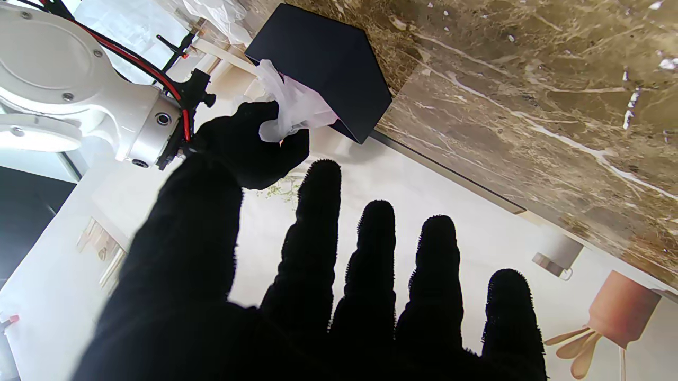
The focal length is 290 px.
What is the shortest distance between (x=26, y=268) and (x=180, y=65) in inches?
35.94

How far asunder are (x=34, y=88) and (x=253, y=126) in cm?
17.3

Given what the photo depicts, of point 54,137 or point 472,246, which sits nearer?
point 54,137

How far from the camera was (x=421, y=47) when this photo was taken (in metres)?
0.249

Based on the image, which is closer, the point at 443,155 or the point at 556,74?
the point at 556,74

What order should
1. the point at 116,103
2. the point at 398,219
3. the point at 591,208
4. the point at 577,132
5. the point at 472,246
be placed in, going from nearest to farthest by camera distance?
1. the point at 577,132
2. the point at 116,103
3. the point at 591,208
4. the point at 472,246
5. the point at 398,219

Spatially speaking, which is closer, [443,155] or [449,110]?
[449,110]

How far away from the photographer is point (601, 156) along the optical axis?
9.06 inches

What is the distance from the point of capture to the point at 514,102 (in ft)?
0.783

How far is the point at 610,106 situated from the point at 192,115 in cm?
35.6

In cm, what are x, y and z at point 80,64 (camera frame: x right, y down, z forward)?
(-20.7, -10.3, 22.5)

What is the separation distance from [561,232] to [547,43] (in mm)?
426

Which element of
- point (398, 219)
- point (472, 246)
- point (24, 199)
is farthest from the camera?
point (24, 199)

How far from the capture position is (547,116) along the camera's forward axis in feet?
0.746

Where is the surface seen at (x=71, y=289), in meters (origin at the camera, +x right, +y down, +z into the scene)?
(-0.842, 0.291, 0.884)

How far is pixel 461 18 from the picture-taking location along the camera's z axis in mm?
194

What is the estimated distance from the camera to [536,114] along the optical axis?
23.4 centimetres

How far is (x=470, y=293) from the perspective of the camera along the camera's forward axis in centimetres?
52.9

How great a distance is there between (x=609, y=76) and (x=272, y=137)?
292 millimetres

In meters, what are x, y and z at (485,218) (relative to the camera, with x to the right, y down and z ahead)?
(0.273, 0.044, 0.555)

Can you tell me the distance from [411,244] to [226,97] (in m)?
0.720

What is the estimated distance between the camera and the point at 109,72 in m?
0.240

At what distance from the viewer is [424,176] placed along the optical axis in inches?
24.31
